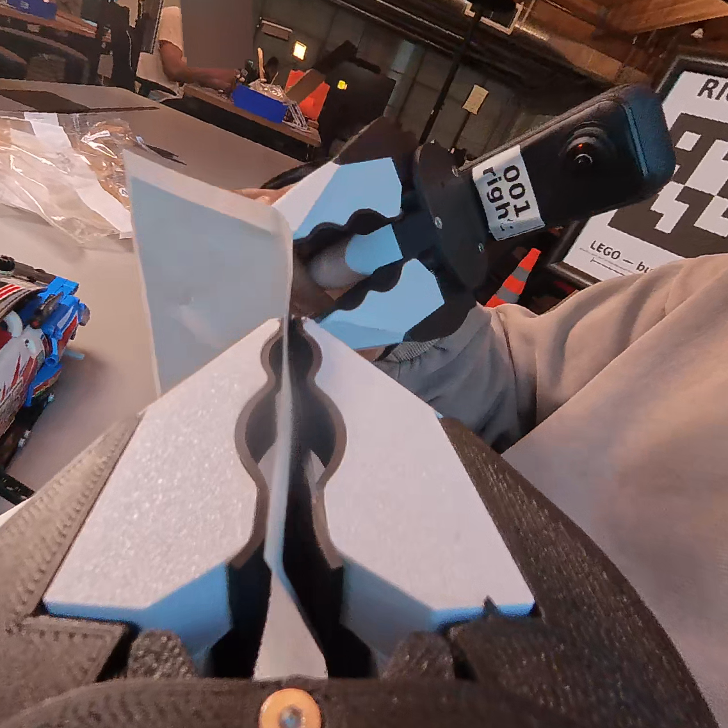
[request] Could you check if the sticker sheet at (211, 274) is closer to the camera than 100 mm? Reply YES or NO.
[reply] NO
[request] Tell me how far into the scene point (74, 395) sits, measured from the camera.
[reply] 330 mm
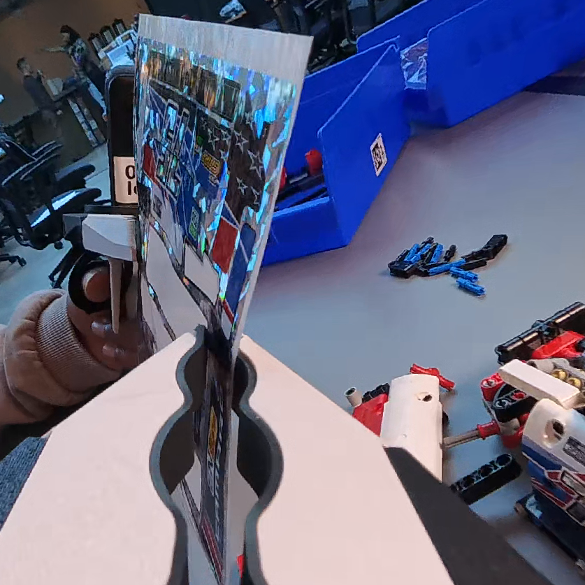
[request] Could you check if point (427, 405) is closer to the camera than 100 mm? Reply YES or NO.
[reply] NO
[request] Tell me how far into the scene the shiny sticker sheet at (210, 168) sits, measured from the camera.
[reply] 147 mm
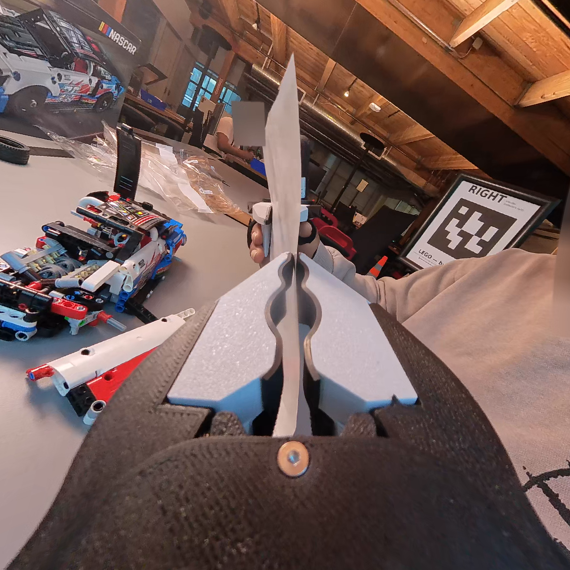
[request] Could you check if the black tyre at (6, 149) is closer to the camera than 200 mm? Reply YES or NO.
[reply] NO
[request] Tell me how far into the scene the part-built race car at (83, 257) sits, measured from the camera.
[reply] 247 mm
